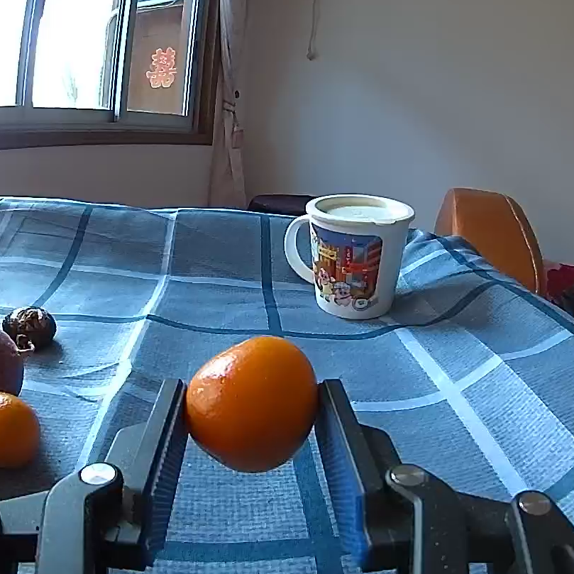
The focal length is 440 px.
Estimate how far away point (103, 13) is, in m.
1.649
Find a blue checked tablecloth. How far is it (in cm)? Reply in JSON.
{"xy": [492, 428], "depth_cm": 20.6}
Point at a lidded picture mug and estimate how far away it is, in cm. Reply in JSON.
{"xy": [354, 258], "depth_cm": 35.9}
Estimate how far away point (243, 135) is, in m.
2.639
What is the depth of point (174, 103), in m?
2.292
